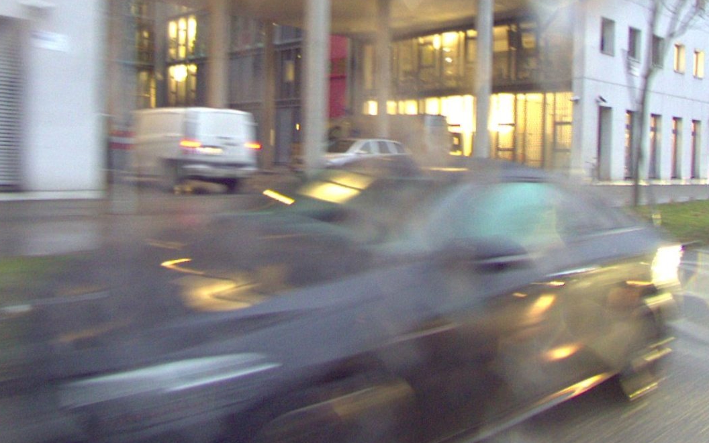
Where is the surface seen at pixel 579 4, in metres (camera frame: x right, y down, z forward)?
(8.69, -8.16, 26.67)

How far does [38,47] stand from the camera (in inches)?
435

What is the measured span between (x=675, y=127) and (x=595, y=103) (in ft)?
28.0

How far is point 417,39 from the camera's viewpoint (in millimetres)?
33957

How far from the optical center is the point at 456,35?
32.4m

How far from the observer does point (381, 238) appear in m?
4.73

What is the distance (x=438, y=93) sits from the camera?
3311 centimetres

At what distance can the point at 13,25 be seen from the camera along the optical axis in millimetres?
11280

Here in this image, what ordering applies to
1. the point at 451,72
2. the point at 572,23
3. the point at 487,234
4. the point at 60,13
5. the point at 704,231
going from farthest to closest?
the point at 451,72
the point at 572,23
the point at 704,231
the point at 60,13
the point at 487,234

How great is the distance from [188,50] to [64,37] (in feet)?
126

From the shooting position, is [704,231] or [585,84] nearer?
[704,231]

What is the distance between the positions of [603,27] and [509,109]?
5230 millimetres

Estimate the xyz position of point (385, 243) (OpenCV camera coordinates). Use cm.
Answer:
(21, 14, 471)

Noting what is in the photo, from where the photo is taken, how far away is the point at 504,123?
102 ft

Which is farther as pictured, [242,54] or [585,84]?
[242,54]

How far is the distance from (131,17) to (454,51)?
104 feet

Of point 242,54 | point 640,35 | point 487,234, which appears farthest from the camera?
point 242,54

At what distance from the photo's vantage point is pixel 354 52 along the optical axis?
3689 cm

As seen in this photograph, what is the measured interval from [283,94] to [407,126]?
15697 mm

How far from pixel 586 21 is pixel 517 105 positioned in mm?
4915

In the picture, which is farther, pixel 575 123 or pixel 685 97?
pixel 685 97

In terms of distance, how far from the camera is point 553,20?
29.0 m

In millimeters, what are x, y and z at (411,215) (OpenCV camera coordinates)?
(383, -40, 4701)
